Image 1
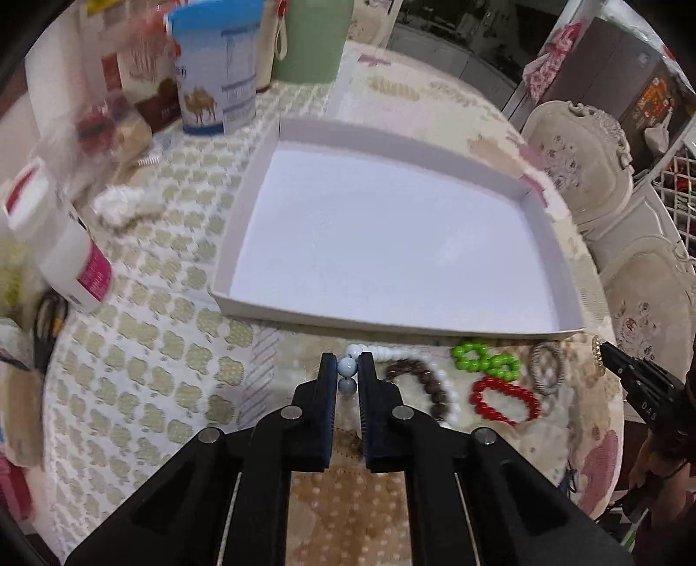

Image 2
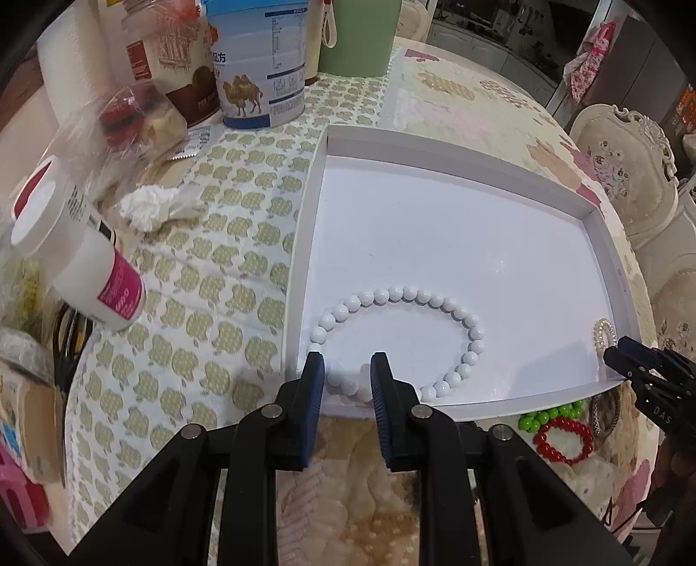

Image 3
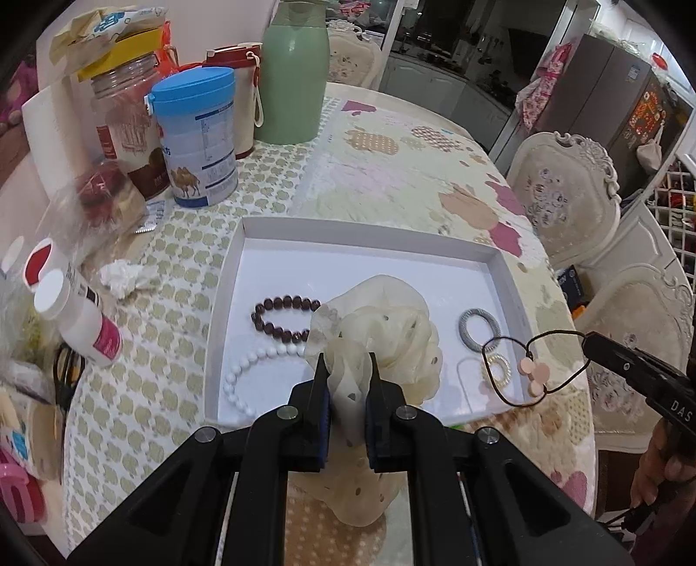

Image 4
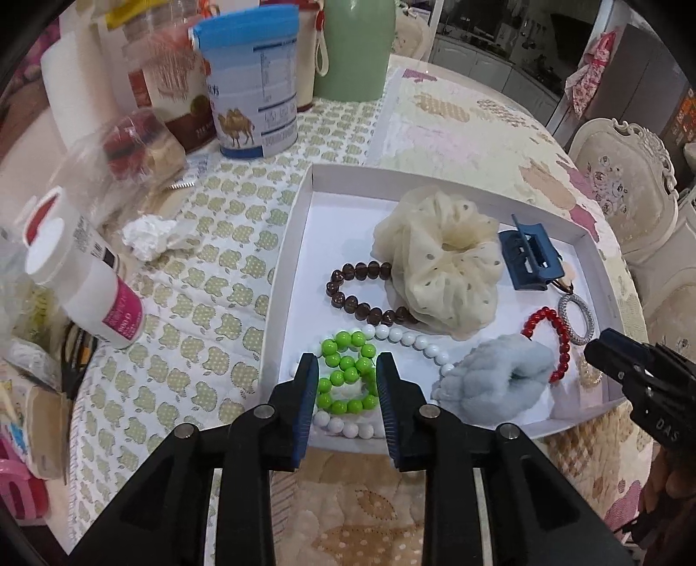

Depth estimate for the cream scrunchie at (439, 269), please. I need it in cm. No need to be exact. 17
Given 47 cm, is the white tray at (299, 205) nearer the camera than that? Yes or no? Yes
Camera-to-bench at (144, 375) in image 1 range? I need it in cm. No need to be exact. 14
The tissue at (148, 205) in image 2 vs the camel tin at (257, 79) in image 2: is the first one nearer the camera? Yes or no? Yes
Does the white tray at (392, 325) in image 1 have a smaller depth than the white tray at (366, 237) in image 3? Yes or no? Yes
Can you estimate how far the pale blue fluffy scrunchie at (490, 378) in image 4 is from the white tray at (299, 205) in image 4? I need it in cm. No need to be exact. 18
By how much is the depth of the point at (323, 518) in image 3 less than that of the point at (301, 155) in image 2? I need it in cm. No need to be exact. 6
